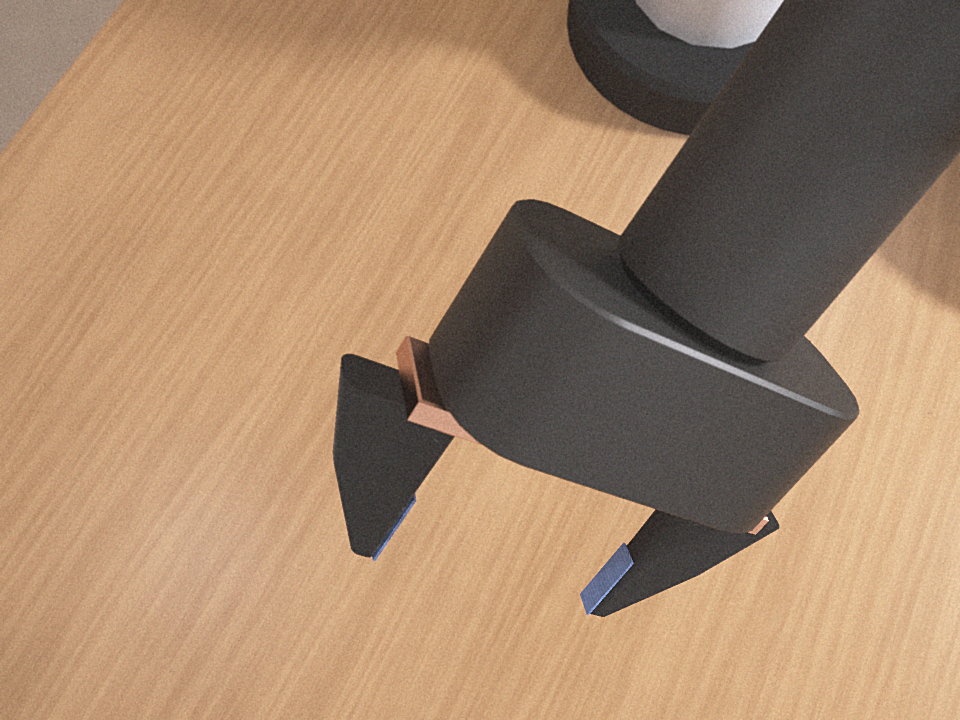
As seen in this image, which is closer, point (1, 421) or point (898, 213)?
point (898, 213)

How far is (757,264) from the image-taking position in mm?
172

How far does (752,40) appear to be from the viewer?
1.475ft

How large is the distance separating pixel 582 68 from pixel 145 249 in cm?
23.8

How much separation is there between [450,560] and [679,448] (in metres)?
0.222

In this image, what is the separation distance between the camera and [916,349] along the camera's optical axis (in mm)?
429

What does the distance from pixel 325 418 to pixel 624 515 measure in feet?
0.458

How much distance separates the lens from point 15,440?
41.6cm

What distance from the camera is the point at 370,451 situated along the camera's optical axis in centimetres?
20.1

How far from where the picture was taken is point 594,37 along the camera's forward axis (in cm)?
45.5

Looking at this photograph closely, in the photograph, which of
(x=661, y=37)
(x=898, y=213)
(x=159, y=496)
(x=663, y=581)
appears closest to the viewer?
(x=898, y=213)

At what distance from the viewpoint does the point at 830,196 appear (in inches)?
6.49

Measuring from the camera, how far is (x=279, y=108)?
1.578 feet

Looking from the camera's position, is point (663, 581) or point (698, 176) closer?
point (698, 176)

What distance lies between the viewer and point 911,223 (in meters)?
0.453

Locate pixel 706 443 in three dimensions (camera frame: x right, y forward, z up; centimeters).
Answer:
(4.7, 19.1, -1.7)

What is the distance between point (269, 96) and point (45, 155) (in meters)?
0.116

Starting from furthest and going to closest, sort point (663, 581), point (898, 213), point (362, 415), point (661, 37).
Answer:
point (661, 37) > point (663, 581) > point (362, 415) > point (898, 213)

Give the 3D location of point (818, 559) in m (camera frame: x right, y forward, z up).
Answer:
(0.144, 0.395, -0.085)

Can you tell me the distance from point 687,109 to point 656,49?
0.033 metres

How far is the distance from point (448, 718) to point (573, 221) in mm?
246

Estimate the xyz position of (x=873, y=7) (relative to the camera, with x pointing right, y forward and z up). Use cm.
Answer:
(6.5, 15.4, 5.8)

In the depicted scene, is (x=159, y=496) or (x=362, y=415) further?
(x=159, y=496)
